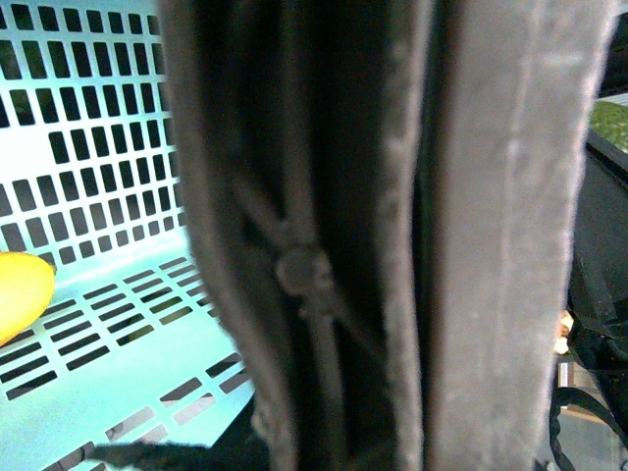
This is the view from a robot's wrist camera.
Which object lies further away from the lens, the surface at (134, 202) or the surface at (56, 136)? Answer: The surface at (134, 202).
How far away does the surface at (107, 215) sit from the point where this was shot (cm)? Answer: The surface at (107, 215) sits about 29.9 cm away.
The surface at (75, 34) further away than the surface at (91, 251)? Answer: no
